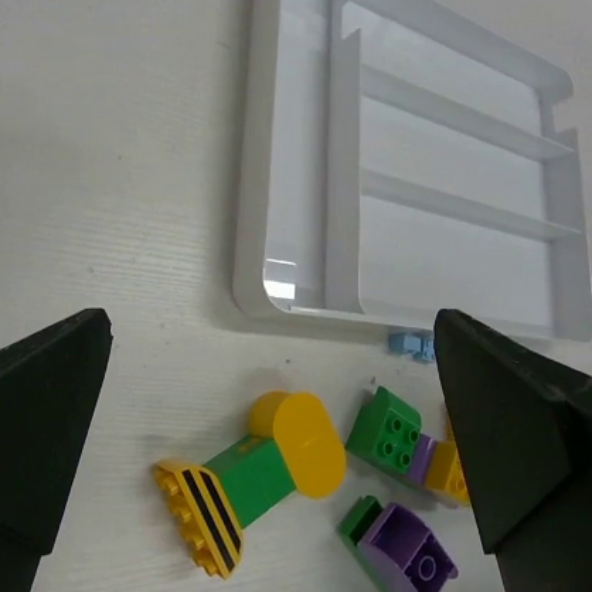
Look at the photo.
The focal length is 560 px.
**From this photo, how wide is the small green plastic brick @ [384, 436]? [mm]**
~42mm.

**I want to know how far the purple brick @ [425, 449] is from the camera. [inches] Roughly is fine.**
~14in.

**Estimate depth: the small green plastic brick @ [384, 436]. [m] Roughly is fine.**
~0.35m.

